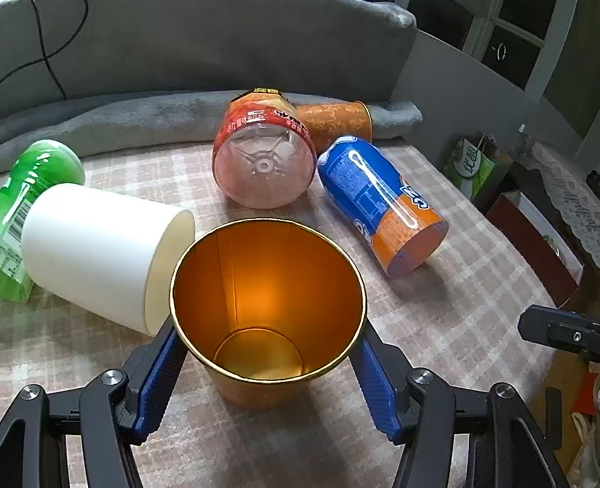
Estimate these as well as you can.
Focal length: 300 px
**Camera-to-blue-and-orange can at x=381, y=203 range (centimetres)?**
approximately 22.5 centimeters

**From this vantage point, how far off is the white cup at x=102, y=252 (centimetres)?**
approximately 12.0 centimeters

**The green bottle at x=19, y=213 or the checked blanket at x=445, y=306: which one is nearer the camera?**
the green bottle

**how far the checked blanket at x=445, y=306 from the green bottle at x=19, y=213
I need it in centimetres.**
approximately 33.1 centimeters

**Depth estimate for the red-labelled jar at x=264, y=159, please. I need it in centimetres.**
approximately 22.3 centimeters

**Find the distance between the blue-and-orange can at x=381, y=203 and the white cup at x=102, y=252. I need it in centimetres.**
approximately 19.1 centimeters

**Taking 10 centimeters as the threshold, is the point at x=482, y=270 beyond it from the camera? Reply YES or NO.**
YES

